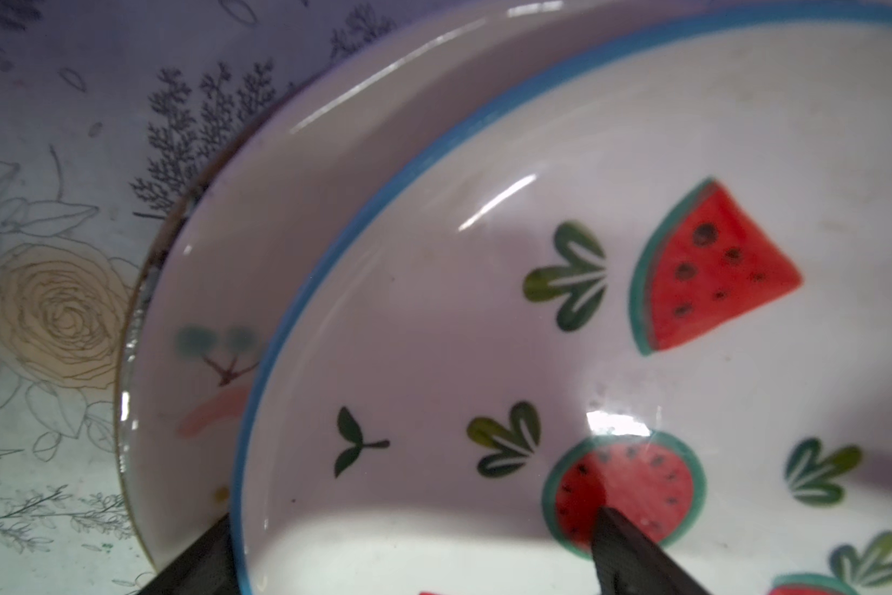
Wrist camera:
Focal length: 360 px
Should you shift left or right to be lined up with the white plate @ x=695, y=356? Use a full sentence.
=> Measured against the claw, the white plate @ x=695, y=356 lies right.
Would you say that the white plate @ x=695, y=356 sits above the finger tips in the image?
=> Yes.
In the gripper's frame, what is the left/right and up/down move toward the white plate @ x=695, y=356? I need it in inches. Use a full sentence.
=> Aligning the claw with the white plate @ x=695, y=356 in the gripper's frame takes 2.5 inches to the right and 1.7 inches up.
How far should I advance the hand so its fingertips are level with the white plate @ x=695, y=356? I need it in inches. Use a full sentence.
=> In the pointing direction, the distance still to close between the jaws and the white plate @ x=695, y=356 is 0.4 inches.
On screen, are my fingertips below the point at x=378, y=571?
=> No.
